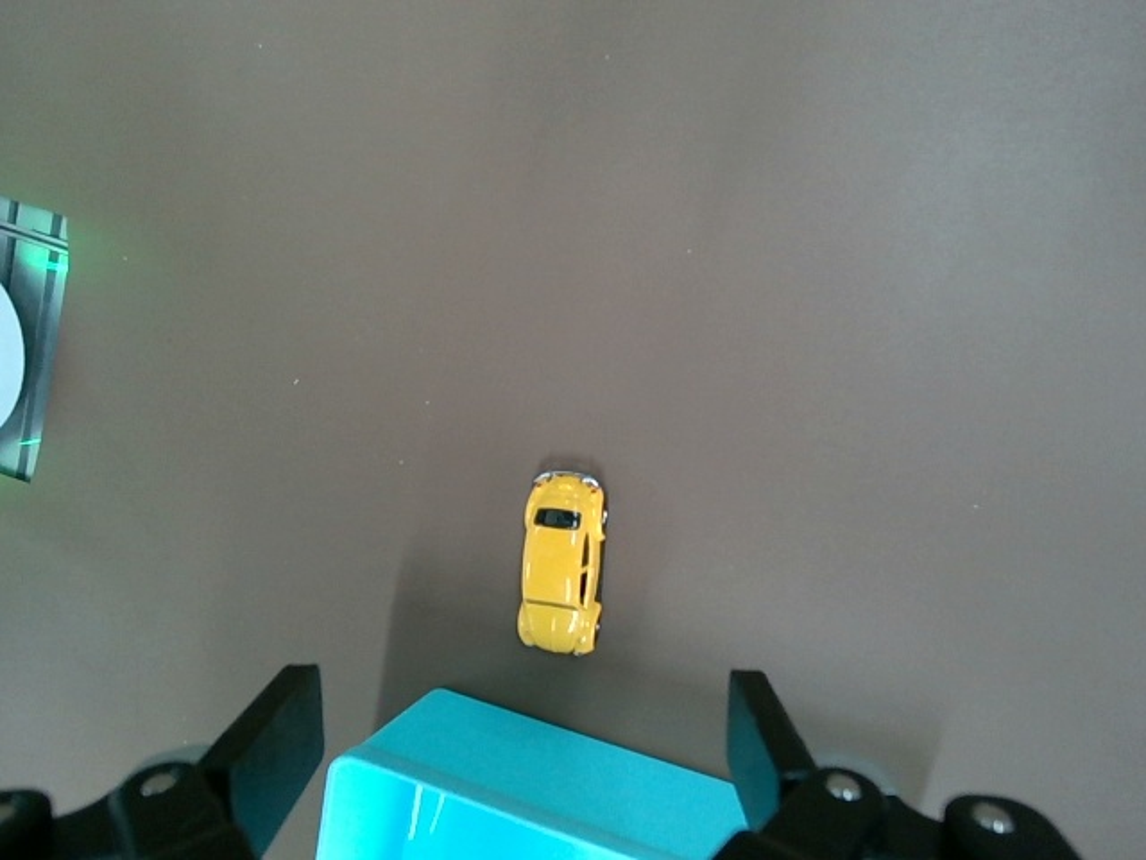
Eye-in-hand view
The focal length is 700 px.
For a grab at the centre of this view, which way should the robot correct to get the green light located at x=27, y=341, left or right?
left
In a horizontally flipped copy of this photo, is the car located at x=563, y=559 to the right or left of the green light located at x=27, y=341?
left
